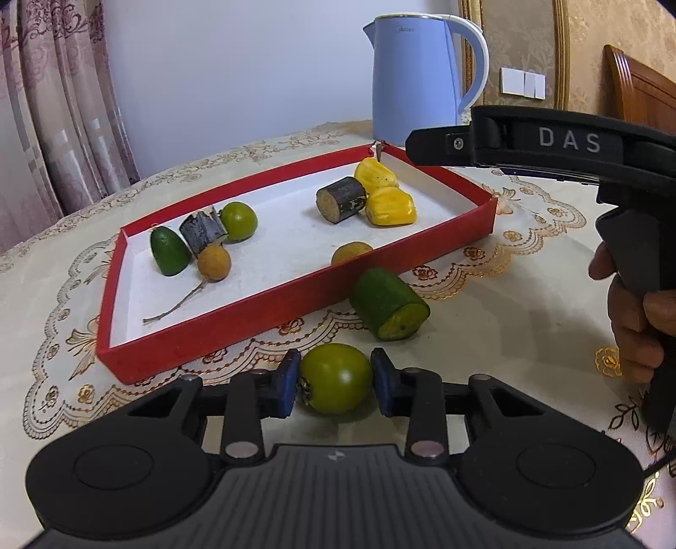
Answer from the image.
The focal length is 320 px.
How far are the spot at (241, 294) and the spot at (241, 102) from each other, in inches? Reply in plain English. The real-world distance between the spot at (241, 294) and the spot at (241, 102) is approximately 42.3in.
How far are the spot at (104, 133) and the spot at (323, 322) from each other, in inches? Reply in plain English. The real-world distance between the spot at (104, 133) and the spot at (323, 322) is approximately 44.1in.
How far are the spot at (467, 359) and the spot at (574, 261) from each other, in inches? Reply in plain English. The real-world distance between the spot at (467, 359) and the spot at (574, 261) is approximately 6.3in.
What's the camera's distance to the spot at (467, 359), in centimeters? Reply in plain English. In camera coordinates, the spot at (467, 359) has a depth of 16.7cm.
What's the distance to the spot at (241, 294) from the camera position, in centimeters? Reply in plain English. In this image, the depth of the spot at (241, 294) is roughly 22.4cm.
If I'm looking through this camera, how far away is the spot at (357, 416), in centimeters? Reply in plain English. In camera coordinates, the spot at (357, 416) has a depth of 14.7cm.
